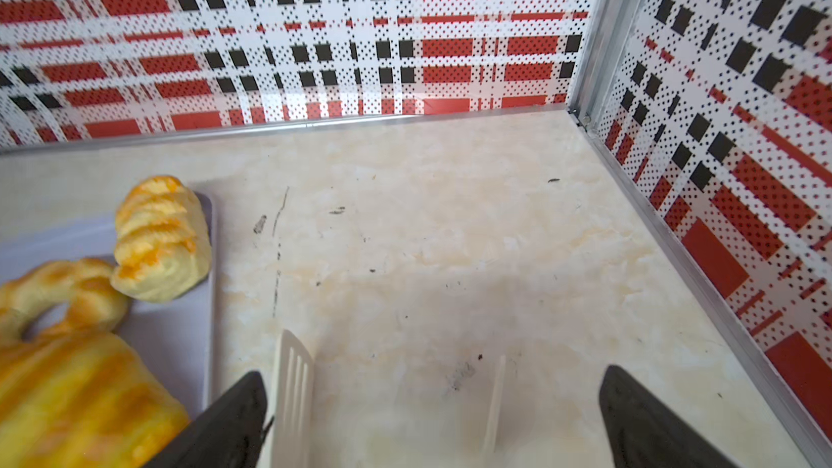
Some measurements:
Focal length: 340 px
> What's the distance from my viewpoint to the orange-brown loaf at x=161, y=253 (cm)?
~25.3 centimeters.
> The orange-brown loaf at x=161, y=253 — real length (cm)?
~10.6 centimeters.
